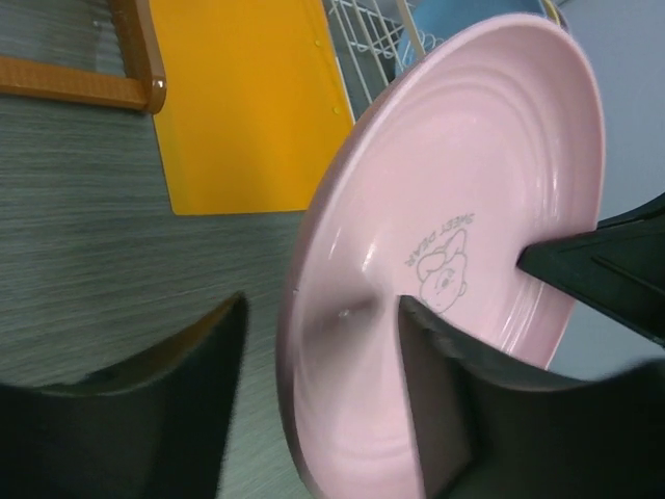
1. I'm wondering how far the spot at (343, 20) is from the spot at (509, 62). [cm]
45.3 cm.
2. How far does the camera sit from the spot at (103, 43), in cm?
30.5 cm.
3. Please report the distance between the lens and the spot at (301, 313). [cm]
10.3 cm.
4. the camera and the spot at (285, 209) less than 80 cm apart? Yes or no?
Yes.
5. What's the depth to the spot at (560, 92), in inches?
6.7 in.
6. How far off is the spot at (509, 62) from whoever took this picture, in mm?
149 mm.
